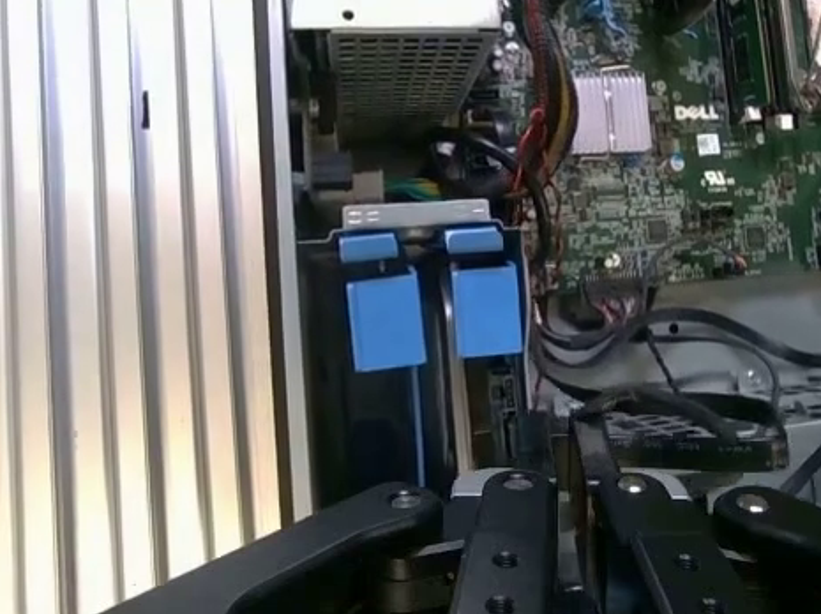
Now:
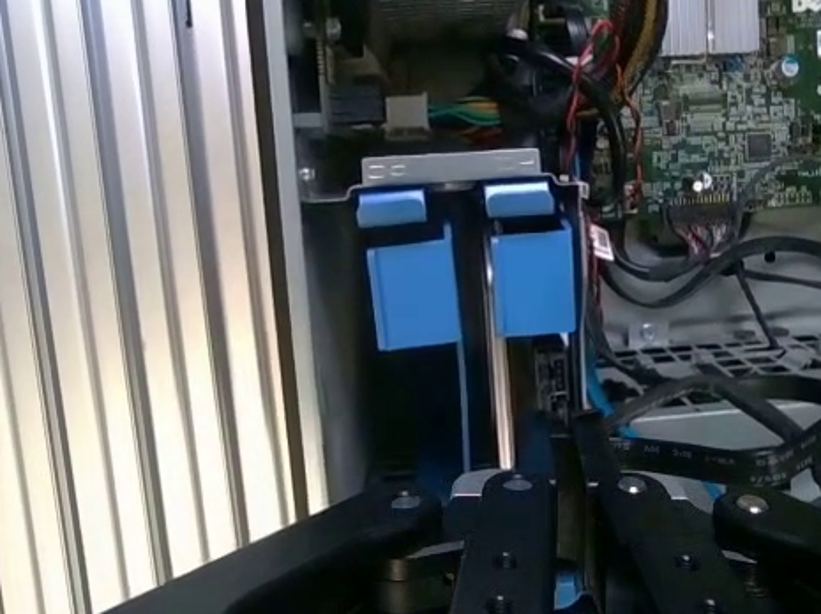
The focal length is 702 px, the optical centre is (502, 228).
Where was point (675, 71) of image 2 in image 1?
[584, 166]
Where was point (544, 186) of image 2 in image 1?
[494, 229]
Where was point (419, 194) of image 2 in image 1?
[390, 236]
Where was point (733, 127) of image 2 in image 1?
[635, 214]
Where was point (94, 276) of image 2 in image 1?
[33, 361]
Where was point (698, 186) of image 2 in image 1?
[608, 264]
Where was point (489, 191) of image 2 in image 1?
[449, 233]
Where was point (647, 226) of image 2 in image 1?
[566, 303]
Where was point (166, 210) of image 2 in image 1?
[114, 295]
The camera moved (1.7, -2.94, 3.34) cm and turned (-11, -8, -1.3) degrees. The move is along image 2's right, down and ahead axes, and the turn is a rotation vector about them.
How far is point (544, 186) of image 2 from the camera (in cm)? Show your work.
In image 1: (494, 229)
Lens distortion: small
Corrected for the turn = (494, 229) rotated by (11, 8, 1.3) degrees = (595, 93)
Disparity in y = 93 - 186 = -93 px
Pixels from centre = 93 - 228 = -135 px
Depth = (focal length × move down - pixels from centre × move ahead) / disparity = (702 × (-2.94) - (-135) × 3.34) / (-93) = (-2063.88 - (-450.9)) / (-93) = -1612.98 / (-93) = 17.3 cm
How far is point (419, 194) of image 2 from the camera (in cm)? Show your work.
In image 1: (390, 236)
Lens distortion: small
Corrected for the turn = (390, 236) rotated by (11, 8, 1.3) degrees = (490, 99)
Disparity in y = 99 - 194 = -95 px
Pixels from centre = 99 - 228 = -129 px
Depth = (focal length × move down - pixels from centre × move ahead) / disparity = (702 × (-2.94) - (-129) × 3.34) / (-95) = (-2063.88 - (-430.86)) / (-95) = -1633.02 / (-95) = 17.2 cm
